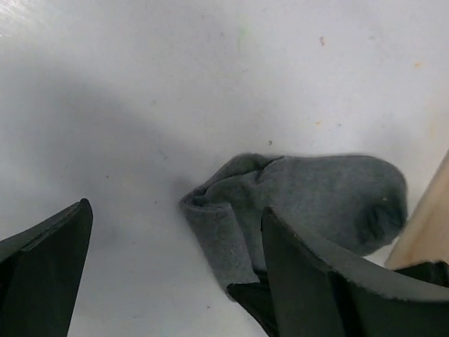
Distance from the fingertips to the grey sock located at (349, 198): 7.7 inches.
